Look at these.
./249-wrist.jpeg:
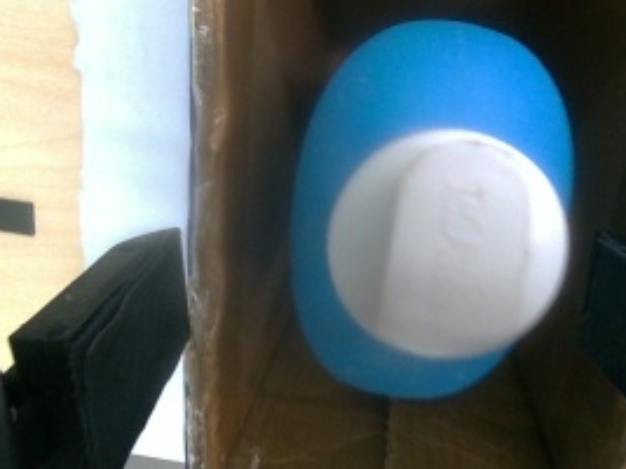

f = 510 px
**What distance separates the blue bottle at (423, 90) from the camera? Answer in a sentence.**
The z-distance from the camera to the blue bottle at (423, 90) is 88 millimetres.

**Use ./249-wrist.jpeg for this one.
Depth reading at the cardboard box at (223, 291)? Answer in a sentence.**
The camera is separated from the cardboard box at (223, 291) by 119 millimetres.

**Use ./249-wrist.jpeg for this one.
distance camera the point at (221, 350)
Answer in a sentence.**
Seen from the camera, the point at (221, 350) lies at a depth of 124 millimetres.

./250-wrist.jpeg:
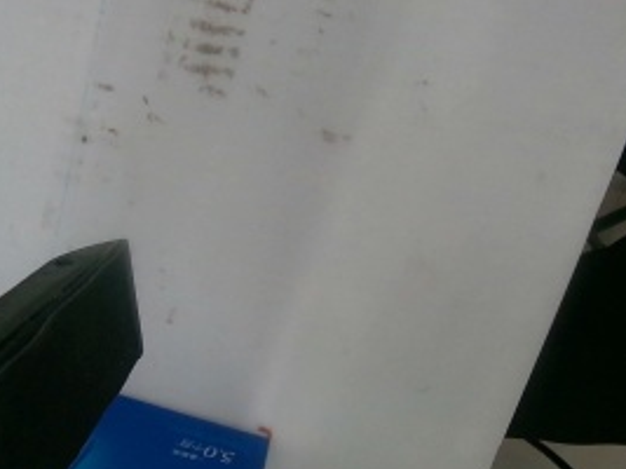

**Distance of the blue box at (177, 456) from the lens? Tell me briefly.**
The blue box at (177, 456) sits 285 millimetres from the camera.

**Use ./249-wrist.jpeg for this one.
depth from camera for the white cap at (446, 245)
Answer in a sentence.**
The distance between the lens and the white cap at (446, 245) is 86 millimetres.

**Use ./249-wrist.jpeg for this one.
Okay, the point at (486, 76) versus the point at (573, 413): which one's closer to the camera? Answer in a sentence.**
Of the point at (486, 76) and the point at (573, 413), the one in front from the camera's view is the point at (486, 76).

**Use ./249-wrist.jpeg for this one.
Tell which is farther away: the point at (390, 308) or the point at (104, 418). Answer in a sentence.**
When the point at (390, 308) and the point at (104, 418) are compared by camera distance, the farther is the point at (390, 308).

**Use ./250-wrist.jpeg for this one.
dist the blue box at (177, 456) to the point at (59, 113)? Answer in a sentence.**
The vector from the blue box at (177, 456) to the point at (59, 113) has a length of 201 millimetres.

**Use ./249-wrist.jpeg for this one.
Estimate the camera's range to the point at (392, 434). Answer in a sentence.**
The distance from the camera to the point at (392, 434) is 142 millimetres.

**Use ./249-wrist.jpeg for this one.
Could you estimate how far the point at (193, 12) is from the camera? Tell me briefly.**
The depth at the point at (193, 12) is 93 millimetres.

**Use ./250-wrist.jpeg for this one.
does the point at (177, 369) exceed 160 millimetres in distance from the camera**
yes

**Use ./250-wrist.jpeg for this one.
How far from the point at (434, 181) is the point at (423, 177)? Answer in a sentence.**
The straight-line distance between the point at (423, 177) and the point at (434, 181) is 7 millimetres.

